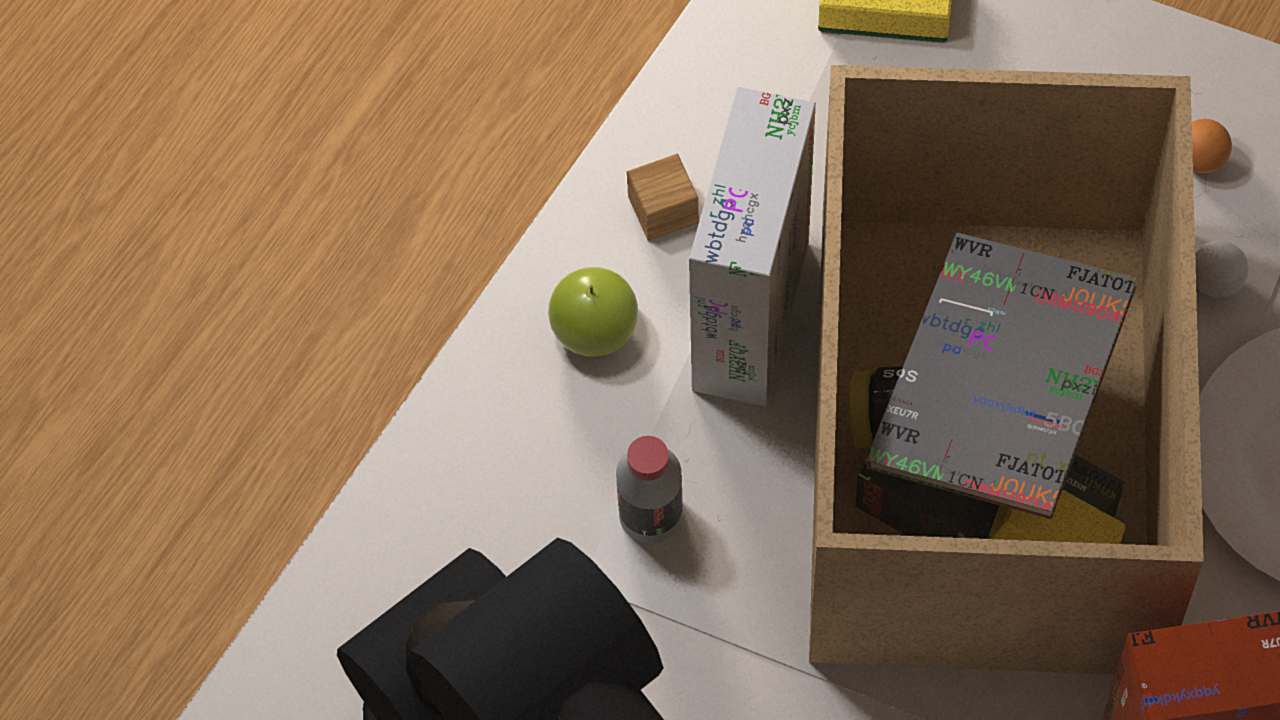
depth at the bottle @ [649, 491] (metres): 2.3
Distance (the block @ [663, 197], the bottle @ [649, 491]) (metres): 0.3
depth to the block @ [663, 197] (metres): 2.5
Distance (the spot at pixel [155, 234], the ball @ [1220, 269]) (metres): 1.3
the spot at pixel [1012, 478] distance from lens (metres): 2.3
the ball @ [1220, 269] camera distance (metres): 2.5
